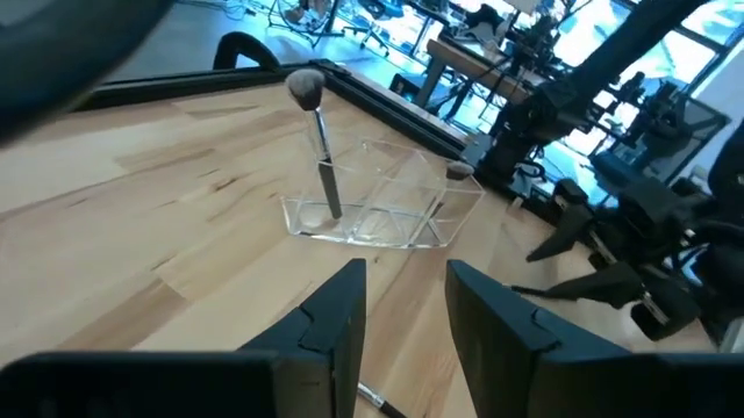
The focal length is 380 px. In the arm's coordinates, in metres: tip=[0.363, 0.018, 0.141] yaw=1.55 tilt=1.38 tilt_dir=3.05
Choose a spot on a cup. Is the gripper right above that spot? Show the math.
Cup: at (374, 208)
Spot straight below the gripper: below the image
Offset right in the image ≈ 0.045 m
Offset up in the image ≈ 0.285 m
Image right, in the arm's axes = (cos(yaw), sin(yaw)) = (cos(1.55), sin(1.55)) = (0.021, 1.000)
Image up, in the arm's axes = (-sin(yaw), cos(yaw)) = (-1.000, 0.021)
Move = offset right · image right + offset up · image up = 0.045 · (0.021, 1.000) + 0.285 · (-1.000, 0.021) = (-0.284, 0.051) m
Target = tip + move = (0.363, 0.018) + (-0.284, 0.051) = (0.079, 0.069) m
Distance to move = √((-0.284)² + 0.051²) = 0.289 m
Lined up (within 0.02 m)? 0.289 ≥ 0.02, so no
